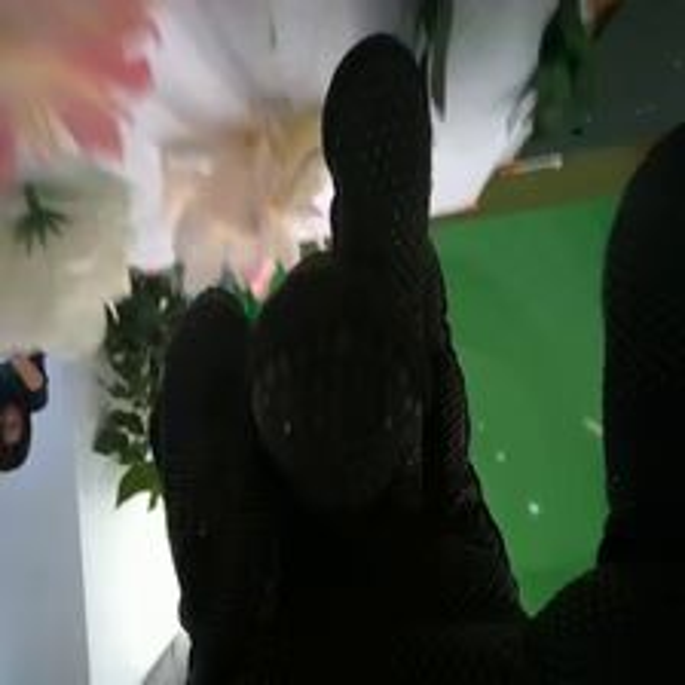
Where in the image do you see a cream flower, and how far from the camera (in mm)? x=236, y=191, 119 millimetres
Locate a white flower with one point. x=77, y=252
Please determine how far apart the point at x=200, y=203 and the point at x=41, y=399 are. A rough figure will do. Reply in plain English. Roughly 2998 millimetres in a straight line.
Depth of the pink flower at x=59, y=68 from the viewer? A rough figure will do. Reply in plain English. Its depth is about 59 millimetres.
